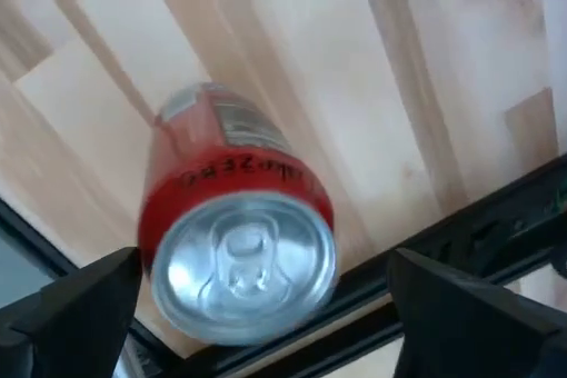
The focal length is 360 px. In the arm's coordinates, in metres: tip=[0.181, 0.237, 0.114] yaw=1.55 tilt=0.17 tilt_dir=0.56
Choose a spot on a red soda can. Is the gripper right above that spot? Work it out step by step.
Red soda can: pixel (237, 238)
Where the gripper would land: (266, 263)
Error right in the picture ≈ -0.009 m
Error up in the picture ≈ 0.012 m
Picture right, in the arm's axes = (cos(yaw), sin(yaw)) = (cos(1.55), sin(1.55)) = (0.021, 1.000)
Picture up, in the arm's axes = (-sin(yaw), cos(yaw)) = (-1.000, 0.021)
Move = error right × picture right + error up × picture up = -0.009 × (0.021, 1.000) + 0.012 × (-1.000, 0.021) = (-0.012, -0.009) m
New position = tip + move = (0.181, 0.237) + (-0.012, -0.009) = (0.169, 0.228) m
Length of the move = √((-0.012)² + (-0.009)²) = 0.015 m
Lined up (within 0.02 m)? 0.015 < 0.02, so yes
